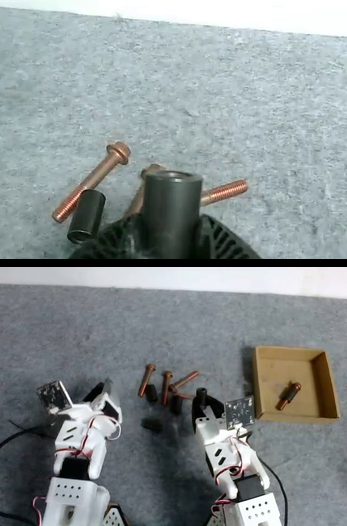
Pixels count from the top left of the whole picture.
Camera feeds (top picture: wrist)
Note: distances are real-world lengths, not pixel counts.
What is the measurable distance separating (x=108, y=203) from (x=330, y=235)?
15.1 cm

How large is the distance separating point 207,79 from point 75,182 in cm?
16.9

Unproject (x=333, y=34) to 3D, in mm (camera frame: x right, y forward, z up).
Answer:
(183, 433, 109)

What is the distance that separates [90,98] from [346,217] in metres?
0.245

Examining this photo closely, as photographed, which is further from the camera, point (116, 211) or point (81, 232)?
point (116, 211)

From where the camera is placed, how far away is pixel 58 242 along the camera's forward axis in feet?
0.801

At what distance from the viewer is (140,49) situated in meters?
0.432

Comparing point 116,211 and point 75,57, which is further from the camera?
point 75,57

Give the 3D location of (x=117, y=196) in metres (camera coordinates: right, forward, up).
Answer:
(-0.041, 0.269, -0.048)

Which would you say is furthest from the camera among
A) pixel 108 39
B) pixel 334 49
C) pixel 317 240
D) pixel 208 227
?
pixel 108 39

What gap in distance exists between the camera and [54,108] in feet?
1.170

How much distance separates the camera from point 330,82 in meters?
0.362

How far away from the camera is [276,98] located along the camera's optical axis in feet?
1.136

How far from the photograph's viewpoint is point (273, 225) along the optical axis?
0.791ft

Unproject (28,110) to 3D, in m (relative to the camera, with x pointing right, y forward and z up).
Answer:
(-0.135, 0.356, 0.017)

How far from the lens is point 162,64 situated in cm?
40.4

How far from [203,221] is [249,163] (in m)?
0.170

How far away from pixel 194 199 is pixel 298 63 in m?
0.309

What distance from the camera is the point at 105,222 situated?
25.2cm

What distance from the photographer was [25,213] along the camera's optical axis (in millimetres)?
264

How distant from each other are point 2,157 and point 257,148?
0.674 ft

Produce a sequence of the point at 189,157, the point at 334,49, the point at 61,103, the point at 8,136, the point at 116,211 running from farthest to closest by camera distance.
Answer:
the point at 334,49
the point at 61,103
the point at 8,136
the point at 189,157
the point at 116,211

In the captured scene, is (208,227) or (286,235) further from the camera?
(286,235)
